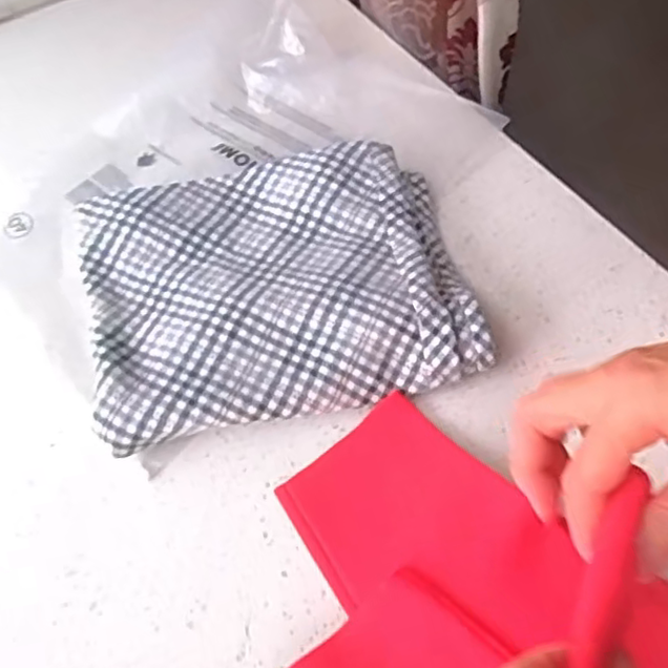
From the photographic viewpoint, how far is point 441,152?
1.910 feet

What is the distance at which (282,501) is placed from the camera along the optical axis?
0.417 m

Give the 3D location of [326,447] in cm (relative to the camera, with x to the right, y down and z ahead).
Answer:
(-0.5, 7.2, 43.6)

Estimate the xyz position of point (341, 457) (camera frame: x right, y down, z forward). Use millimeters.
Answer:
(5, 76, 425)

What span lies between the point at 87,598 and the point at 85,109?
441mm

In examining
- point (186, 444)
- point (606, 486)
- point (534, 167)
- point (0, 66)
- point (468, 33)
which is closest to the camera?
point (606, 486)

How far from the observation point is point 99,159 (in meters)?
0.611

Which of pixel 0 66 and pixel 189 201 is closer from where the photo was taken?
pixel 189 201

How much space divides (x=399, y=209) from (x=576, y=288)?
13.8 centimetres

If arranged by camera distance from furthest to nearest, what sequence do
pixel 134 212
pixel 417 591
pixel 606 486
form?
pixel 134 212
pixel 417 591
pixel 606 486

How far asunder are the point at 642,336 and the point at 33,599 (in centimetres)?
41.5

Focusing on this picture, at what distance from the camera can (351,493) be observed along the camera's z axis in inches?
15.95

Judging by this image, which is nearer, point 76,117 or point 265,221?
point 265,221

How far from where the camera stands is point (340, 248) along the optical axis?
1.616ft

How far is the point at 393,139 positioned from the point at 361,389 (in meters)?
0.263

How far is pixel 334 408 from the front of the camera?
0.434 m

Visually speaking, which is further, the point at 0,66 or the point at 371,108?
the point at 0,66

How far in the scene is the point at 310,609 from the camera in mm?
382

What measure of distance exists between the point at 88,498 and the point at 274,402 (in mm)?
132

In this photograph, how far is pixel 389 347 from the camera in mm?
439

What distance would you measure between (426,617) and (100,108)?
521 mm

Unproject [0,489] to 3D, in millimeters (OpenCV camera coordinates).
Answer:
(-212, 99, 438)

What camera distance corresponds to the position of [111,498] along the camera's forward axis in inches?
16.97
